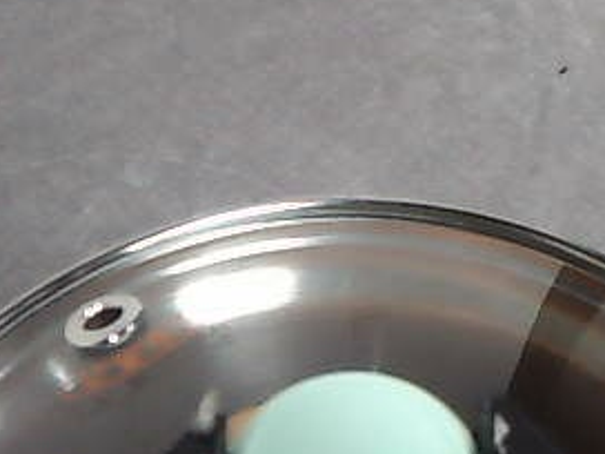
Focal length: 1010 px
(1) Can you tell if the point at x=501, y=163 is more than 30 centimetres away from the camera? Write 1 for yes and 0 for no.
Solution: 1
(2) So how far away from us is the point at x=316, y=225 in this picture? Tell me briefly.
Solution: 18.5 centimetres or so.
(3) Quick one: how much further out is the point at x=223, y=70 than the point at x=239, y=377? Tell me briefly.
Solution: Something like 27.2 centimetres.
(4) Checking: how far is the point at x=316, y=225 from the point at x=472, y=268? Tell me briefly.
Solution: Just about 2.9 centimetres.
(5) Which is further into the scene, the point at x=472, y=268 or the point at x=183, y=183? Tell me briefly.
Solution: The point at x=183, y=183 is the farther one.
